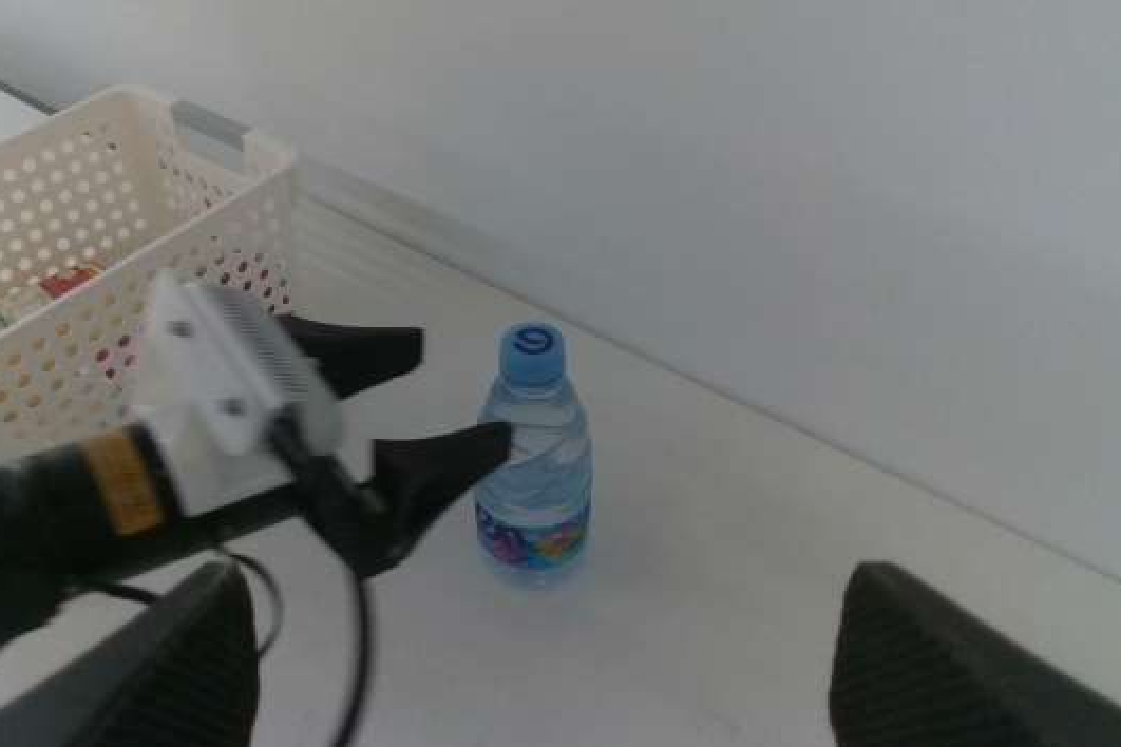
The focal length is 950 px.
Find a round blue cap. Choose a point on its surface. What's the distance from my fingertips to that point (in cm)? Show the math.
Where the fingertips would meet: pixel (539, 642), depth ≈ 11.9 cm
Round blue cap: pixel (533, 340), depth ≈ 44.9 cm
Forward = object depth - fingertip depth = 44.9 - 11.9 = 33.0 cm
Right of the fingertips ≈ 1.8 cm
Down from the fingertips ≈ -5.3 cm
Straight-line distance = √(forward² + right² + down²) = √(33.0² + 1.8² + (-5.3)²) = 33.5 cm
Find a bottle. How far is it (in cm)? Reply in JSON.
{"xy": [533, 499], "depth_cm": 49.0}
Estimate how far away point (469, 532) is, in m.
0.579
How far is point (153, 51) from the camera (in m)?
0.866
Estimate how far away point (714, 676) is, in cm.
50.9
